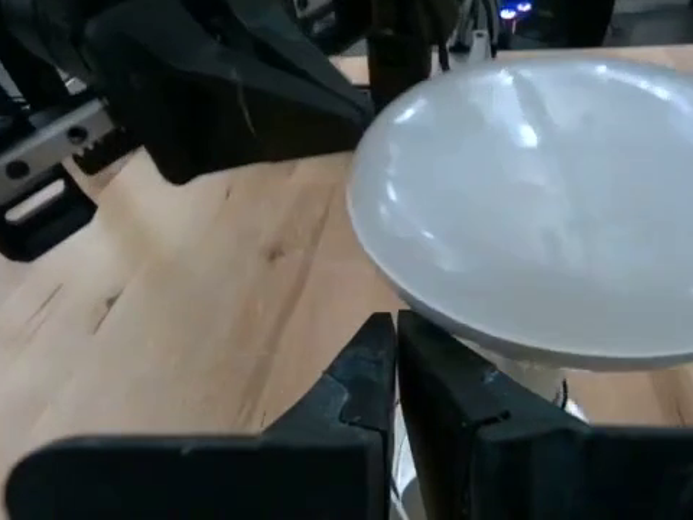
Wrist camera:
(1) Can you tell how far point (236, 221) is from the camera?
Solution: 14.7 inches.
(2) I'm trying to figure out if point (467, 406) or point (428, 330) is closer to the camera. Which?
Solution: Point (467, 406).
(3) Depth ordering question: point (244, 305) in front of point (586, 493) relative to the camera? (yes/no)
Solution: No.
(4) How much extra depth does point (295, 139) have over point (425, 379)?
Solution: 2.4 inches.
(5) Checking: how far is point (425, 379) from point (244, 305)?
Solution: 9.7 inches.
